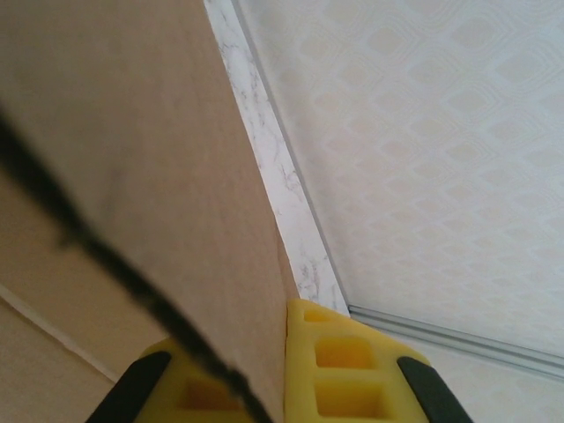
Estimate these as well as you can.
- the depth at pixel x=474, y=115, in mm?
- Estimated at 326 millimeters.
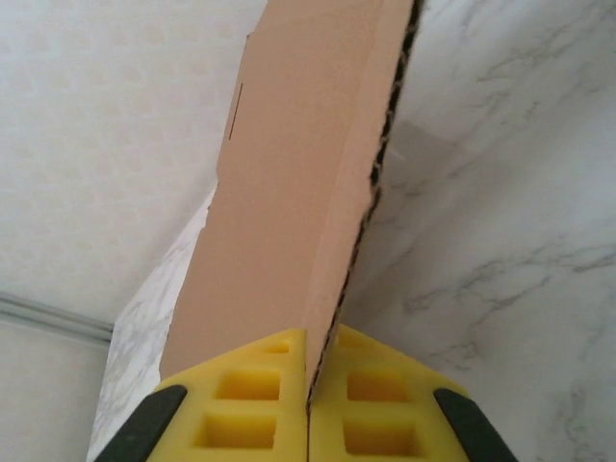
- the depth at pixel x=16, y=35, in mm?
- Estimated at 480 millimeters.
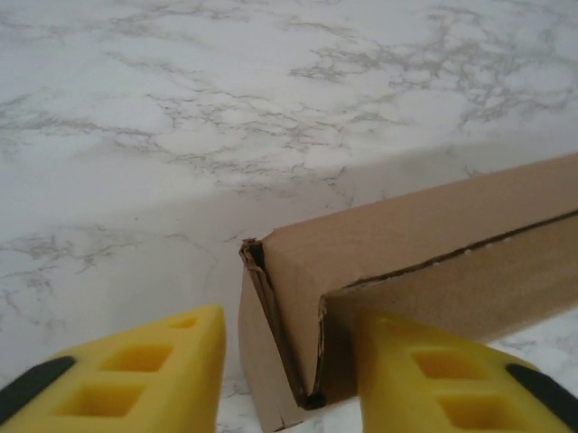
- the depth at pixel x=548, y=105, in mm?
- Estimated at 432 millimeters.
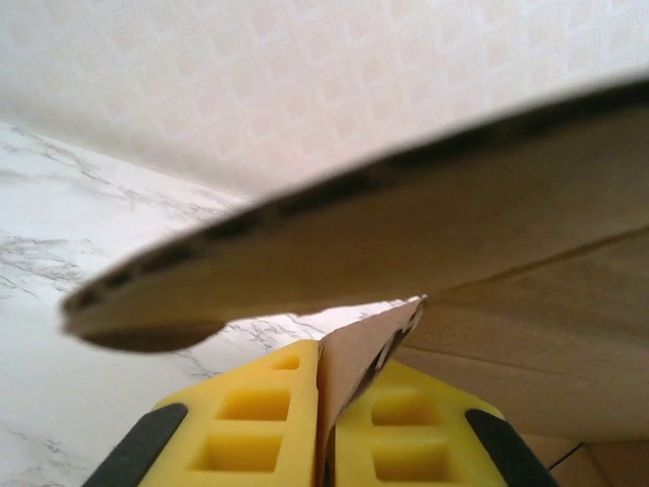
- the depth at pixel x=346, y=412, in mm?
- Estimated at 62 millimeters.
